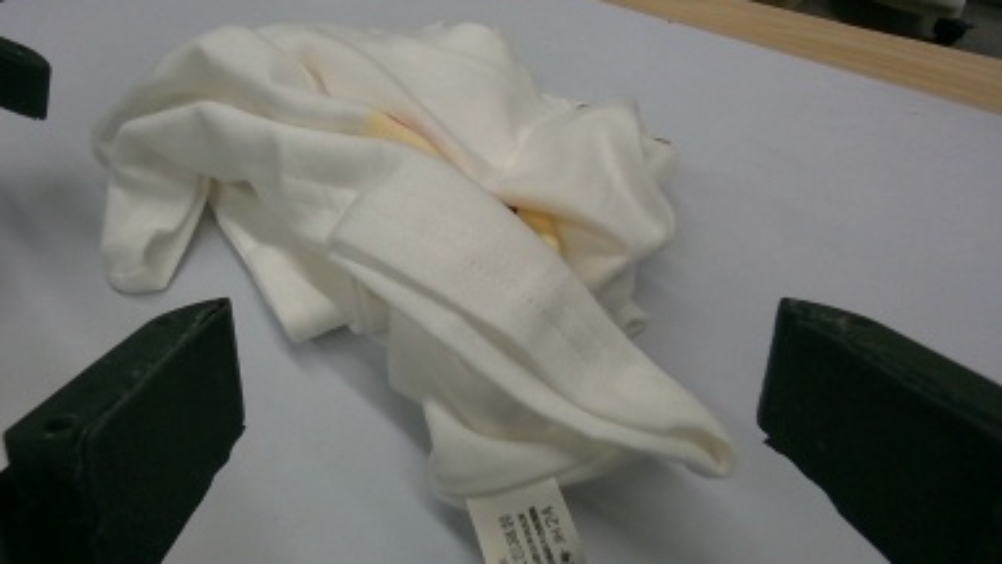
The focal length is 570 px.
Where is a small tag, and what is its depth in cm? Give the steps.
Location: (531, 549)
Edge pixels: (484, 552), (572, 525)
Size in pixels = sqrt((572 - 484)^2 + (552 - 525)^2) = 92 px
Real size: about 2.0 cm
Depth = focal length * real size / size in pixels = 570 * 2.0 / 92 = 12.4 cm
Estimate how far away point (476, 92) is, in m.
0.181
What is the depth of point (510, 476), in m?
0.125
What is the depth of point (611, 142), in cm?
15.2
